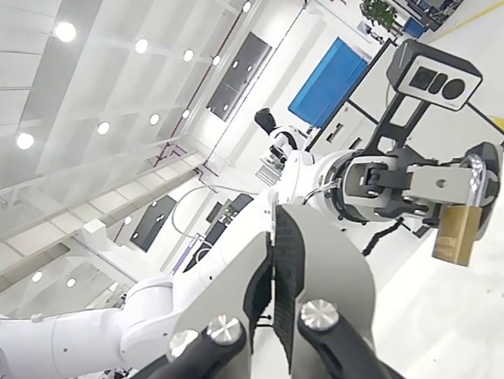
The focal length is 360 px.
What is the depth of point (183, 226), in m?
6.256
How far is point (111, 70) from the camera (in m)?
4.581
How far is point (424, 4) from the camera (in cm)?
530.6
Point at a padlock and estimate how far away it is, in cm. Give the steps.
Pixel: (462, 219)
Endpoints: (450, 262), (463, 204)
Size in pixels = sqrt((463 - 450)^2 + (262 - 204)^2) = 59 px
Real size ≈ 3.8 cm
Depth = focal length * real size / size in pixels = 360 * 3.8 / 59 = 23.2 cm
